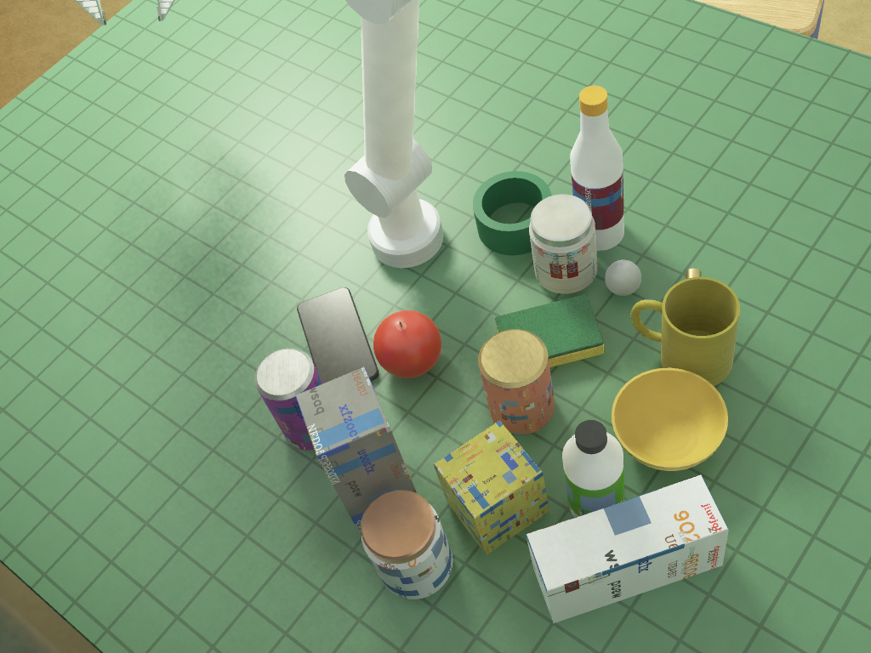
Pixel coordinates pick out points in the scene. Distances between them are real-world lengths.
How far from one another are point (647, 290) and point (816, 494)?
311mm

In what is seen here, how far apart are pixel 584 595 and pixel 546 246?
0.40 meters

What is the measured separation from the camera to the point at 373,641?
3.424 ft

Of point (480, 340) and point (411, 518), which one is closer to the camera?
point (411, 518)

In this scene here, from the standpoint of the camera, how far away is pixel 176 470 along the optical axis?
3.928 feet

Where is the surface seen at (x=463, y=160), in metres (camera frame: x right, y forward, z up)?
(0.039, 1.404, 0.227)

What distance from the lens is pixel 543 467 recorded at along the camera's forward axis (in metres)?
1.12

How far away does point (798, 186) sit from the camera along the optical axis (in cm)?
128.4

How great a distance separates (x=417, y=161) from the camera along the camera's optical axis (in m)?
1.21

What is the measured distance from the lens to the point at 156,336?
1.32 metres

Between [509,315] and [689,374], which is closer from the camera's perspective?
[689,374]

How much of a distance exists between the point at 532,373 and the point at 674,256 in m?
0.30

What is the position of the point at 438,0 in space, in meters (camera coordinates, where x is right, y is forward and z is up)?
(0.005, 1.608, 0.510)

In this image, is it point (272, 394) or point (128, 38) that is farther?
point (128, 38)

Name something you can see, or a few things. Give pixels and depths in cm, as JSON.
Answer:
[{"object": "mug", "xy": [696, 317], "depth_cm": 116.5}, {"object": "box", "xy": [492, 486], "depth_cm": 101.6}]

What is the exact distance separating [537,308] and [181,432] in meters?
0.45

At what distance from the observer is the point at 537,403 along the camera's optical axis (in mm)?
1101

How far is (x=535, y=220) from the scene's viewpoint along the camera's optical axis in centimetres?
118.6
